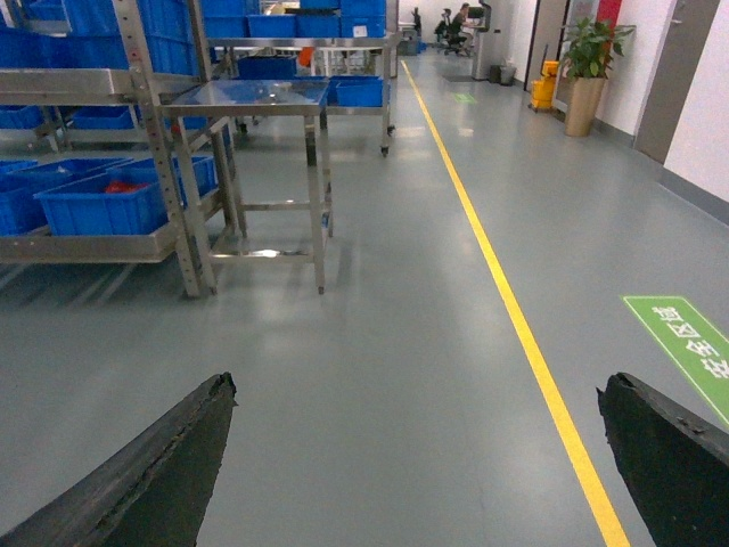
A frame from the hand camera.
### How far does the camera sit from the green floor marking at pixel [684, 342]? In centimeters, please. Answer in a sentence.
Seen from the camera, the green floor marking at pixel [684, 342] lies at a depth of 170.2 cm.

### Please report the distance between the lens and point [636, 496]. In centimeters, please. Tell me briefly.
The z-distance from the camera to point [636, 496] is 9.1 cm.

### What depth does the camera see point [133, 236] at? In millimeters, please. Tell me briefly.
The z-distance from the camera to point [133, 236] is 1631 mm.

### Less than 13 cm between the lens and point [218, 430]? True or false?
True

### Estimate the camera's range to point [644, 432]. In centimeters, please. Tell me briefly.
The z-distance from the camera to point [644, 432] is 8.7 cm.

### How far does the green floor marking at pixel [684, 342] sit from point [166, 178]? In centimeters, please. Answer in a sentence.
Measured point to point, point [166, 178] and the green floor marking at pixel [684, 342] are 199.9 cm apart.

